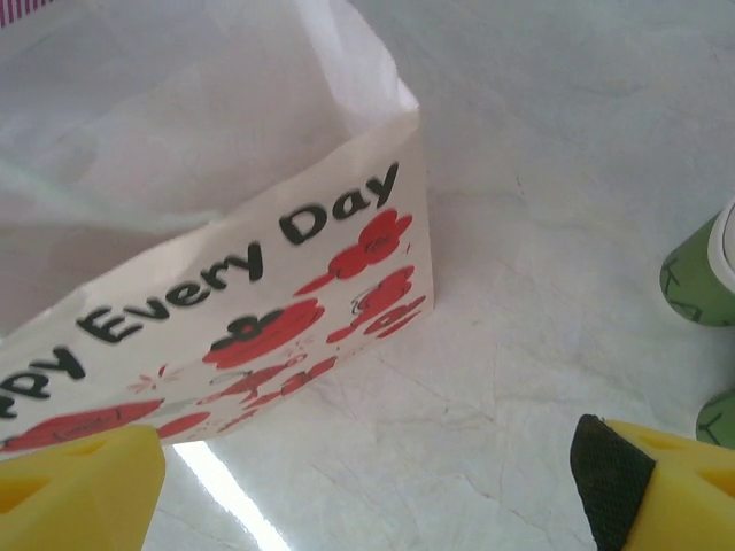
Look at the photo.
Input: Is the green cup at x=698, y=272 positioned less than 200mm from the arm's fingertips?
Output: no
